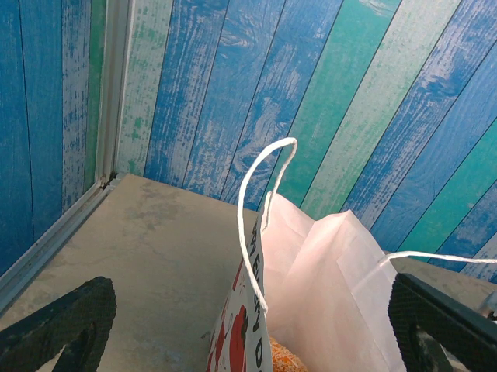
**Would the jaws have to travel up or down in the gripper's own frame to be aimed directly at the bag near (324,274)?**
down

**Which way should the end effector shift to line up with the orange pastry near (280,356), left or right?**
right

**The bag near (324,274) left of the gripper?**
no

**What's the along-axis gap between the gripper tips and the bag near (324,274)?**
18.7 centimeters

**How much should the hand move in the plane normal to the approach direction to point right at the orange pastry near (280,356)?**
3.1 centimeters to the right, then 23.2 centimeters down

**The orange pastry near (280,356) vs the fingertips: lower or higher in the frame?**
lower

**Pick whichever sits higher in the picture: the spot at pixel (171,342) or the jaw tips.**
the jaw tips

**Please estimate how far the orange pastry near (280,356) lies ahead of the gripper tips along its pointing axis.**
13.2 centimeters

